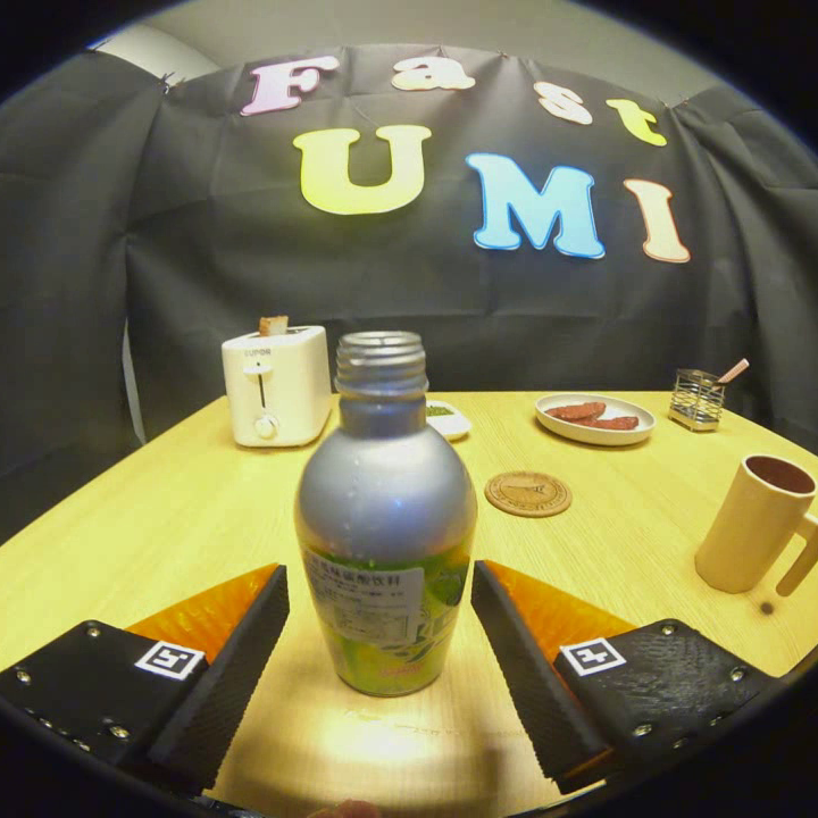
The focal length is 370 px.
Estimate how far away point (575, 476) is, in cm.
37.1
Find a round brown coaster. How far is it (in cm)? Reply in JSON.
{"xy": [526, 495], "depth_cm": 33.4}
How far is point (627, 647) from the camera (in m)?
0.062
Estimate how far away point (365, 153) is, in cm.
60.3
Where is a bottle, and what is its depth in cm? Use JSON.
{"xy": [385, 516], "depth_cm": 9.9}
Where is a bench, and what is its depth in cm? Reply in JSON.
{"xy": [153, 534], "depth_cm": 29.1}
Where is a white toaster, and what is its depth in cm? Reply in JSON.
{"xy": [274, 387], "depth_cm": 43.0}
